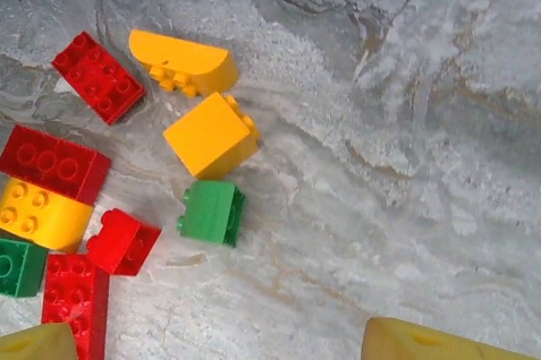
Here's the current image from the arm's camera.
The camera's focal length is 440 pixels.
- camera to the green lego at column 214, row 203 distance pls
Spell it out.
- twenty-three centimetres
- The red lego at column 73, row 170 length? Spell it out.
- seven centimetres
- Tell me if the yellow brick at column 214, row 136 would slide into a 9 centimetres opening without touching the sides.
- yes
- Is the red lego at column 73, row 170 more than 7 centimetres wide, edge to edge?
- no
